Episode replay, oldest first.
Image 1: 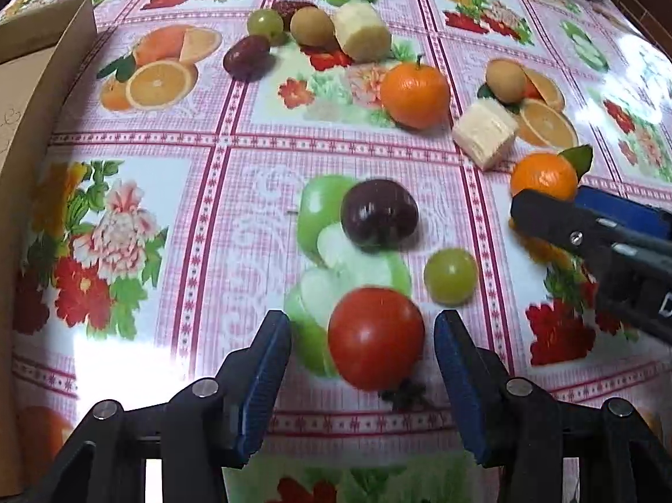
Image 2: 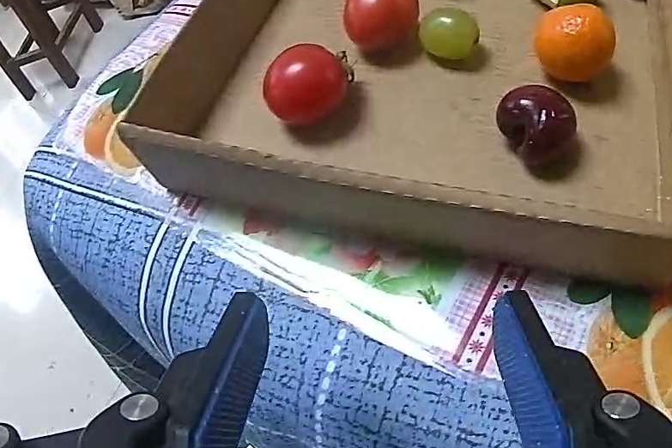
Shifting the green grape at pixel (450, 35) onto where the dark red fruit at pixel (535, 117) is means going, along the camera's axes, 0.025 metres right, 0.037 metres down and 0.035 metres back.
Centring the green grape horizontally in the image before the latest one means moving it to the left.
